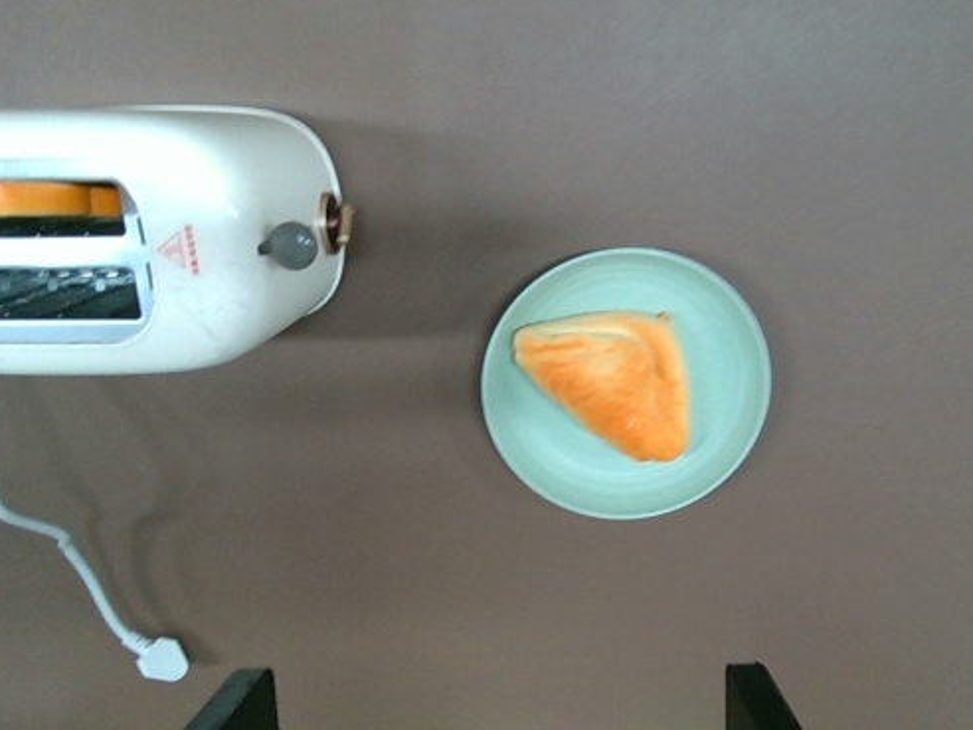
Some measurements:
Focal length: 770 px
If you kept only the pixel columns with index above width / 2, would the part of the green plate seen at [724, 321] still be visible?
Yes

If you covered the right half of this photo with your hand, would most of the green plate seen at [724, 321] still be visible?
No

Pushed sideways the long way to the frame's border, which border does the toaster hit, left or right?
Right

